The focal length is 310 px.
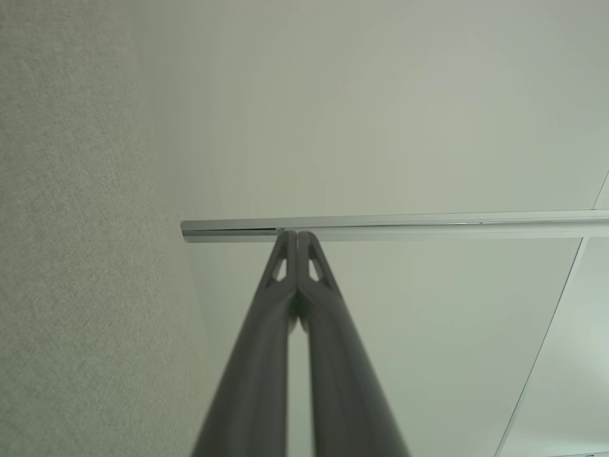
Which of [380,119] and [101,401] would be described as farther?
[380,119]

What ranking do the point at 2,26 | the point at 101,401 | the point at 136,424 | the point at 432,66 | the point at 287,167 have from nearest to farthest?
the point at 2,26 → the point at 101,401 → the point at 136,424 → the point at 432,66 → the point at 287,167

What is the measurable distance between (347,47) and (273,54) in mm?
138

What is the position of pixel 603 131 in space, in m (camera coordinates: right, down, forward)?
(0.582, -0.189, 0.573)

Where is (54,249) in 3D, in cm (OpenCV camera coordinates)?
(-15.8, 1.3, 19.4)

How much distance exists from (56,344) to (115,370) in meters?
0.070

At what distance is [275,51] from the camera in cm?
56.5

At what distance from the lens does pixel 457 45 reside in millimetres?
520

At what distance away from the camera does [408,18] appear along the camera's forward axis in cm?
50.7

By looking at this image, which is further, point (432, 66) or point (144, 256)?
point (432, 66)

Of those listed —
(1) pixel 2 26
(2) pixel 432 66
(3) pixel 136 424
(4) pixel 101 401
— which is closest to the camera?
(1) pixel 2 26

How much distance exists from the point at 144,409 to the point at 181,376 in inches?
3.44

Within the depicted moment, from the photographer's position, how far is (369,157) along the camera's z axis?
615mm

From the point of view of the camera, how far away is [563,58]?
0.519 m

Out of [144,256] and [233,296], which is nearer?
[144,256]

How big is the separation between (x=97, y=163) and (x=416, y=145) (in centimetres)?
53.2

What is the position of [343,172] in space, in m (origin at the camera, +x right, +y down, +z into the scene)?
(0.081, -0.116, 0.635)

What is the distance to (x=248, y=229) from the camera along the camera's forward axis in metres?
0.744

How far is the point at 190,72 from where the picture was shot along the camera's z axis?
59.2 cm

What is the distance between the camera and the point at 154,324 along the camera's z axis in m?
0.319

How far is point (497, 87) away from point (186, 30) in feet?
1.903

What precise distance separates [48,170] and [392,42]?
541mm

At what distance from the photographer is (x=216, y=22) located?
552mm
